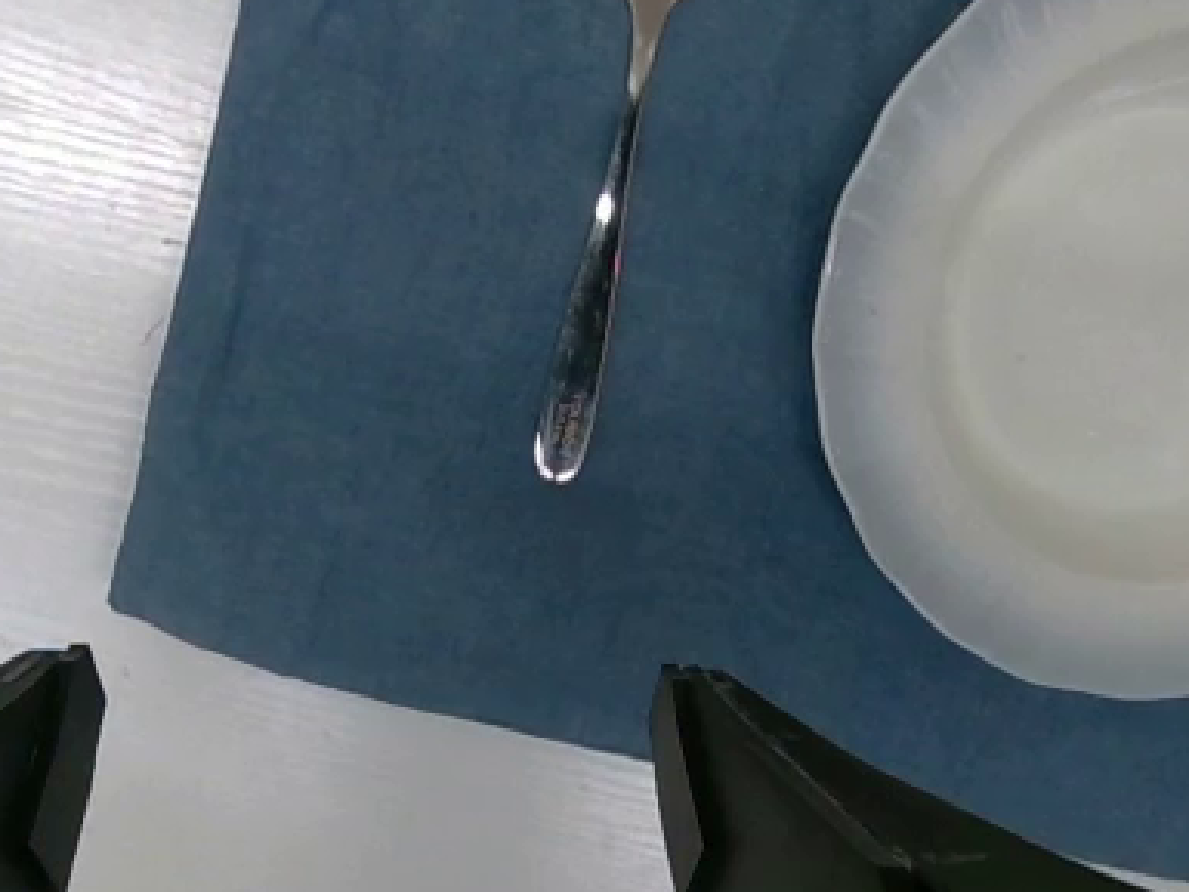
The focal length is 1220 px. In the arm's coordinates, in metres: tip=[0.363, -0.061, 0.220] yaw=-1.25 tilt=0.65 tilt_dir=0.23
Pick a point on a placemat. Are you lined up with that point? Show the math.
Placemat: pixel (344, 523)
Where the gripper would land, going straight down: (355, 443)
Gap right in the picture: about -0.003 m
Gap up in the picture: about -0.023 m
Picture right, in the arm's axes = (cos(yaw), sin(yaw)) = (cos(-1.25), sin(-1.25)) = (0.315, -0.949)
Picture up, in the arm's axes = (-sin(yaw), cos(yaw)) = (0.949, 0.315)
Move = gap right * picture right + gap up * picture up = -0.003 * (0.315, -0.949) + (-0.023) * (0.949, 0.315) = (-0.023, -0.004) m
Goal = tip + move = (0.363, -0.061) + (-0.023, -0.004) = (0.340, -0.065) m
Distance to move = sqrt((-0.023)^2 + (-0.004)^2) = 0.023 m
Lined up (within 0.02 m)? 0.023 >= 0.02, so no
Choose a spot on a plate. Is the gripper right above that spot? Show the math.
Plate: pixel (1113, 307)
Where the gripper would land, going straight down: (355, 443)
Gap right in the picture: about 0.213 m
Gap up in the picture: about 0.040 m
Picture right, in the arm's axes = (cos(yaw), sin(yaw)) = (cos(-1.25), sin(-1.25)) = (0.315, -0.949)
Picture up, in the arm's axes = (-sin(yaw), cos(yaw)) = (0.949, 0.315)
Move = gap right * picture right + gap up * picture up = 0.213 * (0.315, -0.949) + 0.040 * (0.949, 0.315) = (0.105, -0.190) m
Goal = tip + move = (0.363, -0.061) + (0.105, -0.190) = (0.468, -0.251) m
Distance to move = sqrt(0.105^2 + (-0.190)^2) = 0.217 m
Lined up (within 0.02 m)? 0.217 >= 0.02, so no
